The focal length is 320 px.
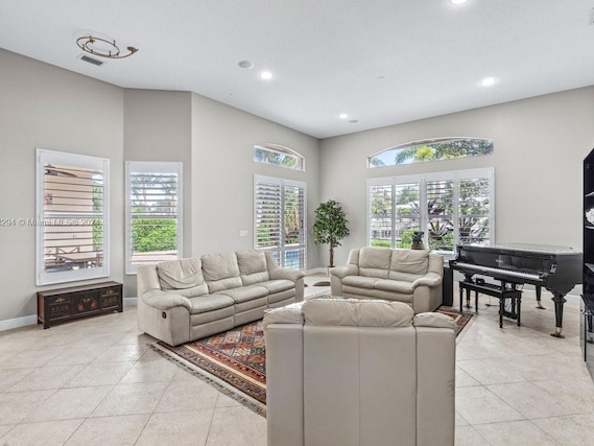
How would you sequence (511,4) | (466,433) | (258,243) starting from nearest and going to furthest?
(466,433)
(511,4)
(258,243)

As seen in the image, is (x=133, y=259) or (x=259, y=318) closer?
(x=259, y=318)

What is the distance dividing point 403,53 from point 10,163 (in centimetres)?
528

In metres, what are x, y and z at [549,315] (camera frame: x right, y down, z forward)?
(3.65, 1.34, 4.59)

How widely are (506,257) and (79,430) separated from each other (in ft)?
16.2

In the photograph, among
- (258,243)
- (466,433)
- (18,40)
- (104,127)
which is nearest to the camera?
(466,433)

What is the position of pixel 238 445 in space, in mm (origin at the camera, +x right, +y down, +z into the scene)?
(-368, 1407, 2053)

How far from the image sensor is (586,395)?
2553 millimetres

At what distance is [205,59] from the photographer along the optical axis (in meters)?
4.34

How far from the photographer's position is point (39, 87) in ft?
14.7

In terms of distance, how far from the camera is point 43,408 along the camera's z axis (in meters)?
2.49

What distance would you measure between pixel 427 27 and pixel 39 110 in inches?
201

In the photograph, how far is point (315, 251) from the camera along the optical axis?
8499 millimetres

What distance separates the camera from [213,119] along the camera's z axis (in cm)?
588

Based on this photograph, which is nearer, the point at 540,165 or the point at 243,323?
the point at 243,323

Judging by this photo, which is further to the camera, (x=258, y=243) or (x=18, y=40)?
(x=258, y=243)

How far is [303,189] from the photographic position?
8.04 metres

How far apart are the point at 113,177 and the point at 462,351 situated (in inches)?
215

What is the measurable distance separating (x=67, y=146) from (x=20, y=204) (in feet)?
3.27

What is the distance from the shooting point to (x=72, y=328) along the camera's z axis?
4275 millimetres

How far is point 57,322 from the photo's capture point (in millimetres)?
4382

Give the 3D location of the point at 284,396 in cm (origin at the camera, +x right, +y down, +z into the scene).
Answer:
(-7, 98, 183)

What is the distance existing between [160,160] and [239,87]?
1.78m
